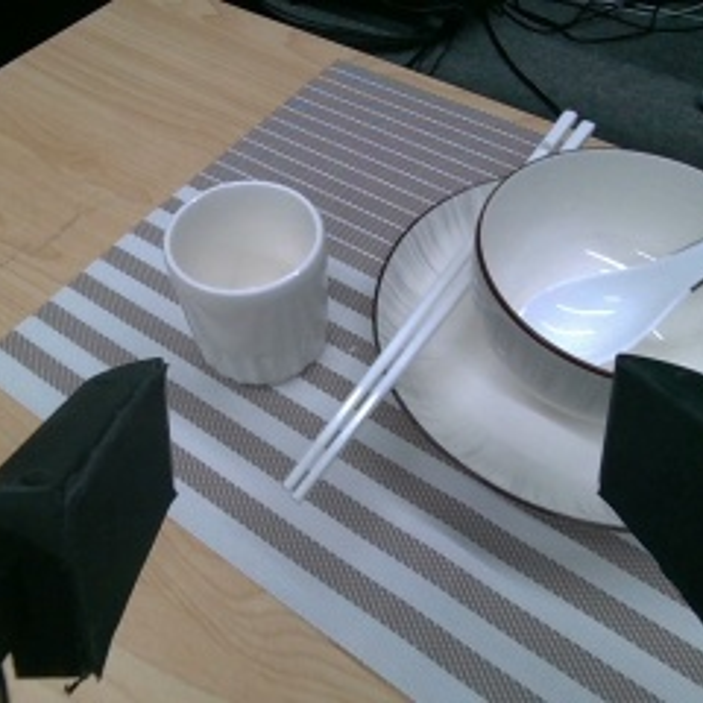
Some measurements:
Input: I'm about to grab the small white cup @ (244, 235). How wide is it? In centimetres, please. Digits only.
Output: 6.0
Input: How long is the small white cup @ (244, 235) from one end to the other? In centimetres, please. Digits only.
Output: 8.4
Input: The small white cup @ (244, 235) and the striped placemat @ (496, 601): which of them is farther from the lens?
Output: small white cup
Input: Please report the distance between the lens and the white plate @ (528, 446). In centimetres, please. Digits only.
Output: 25.8
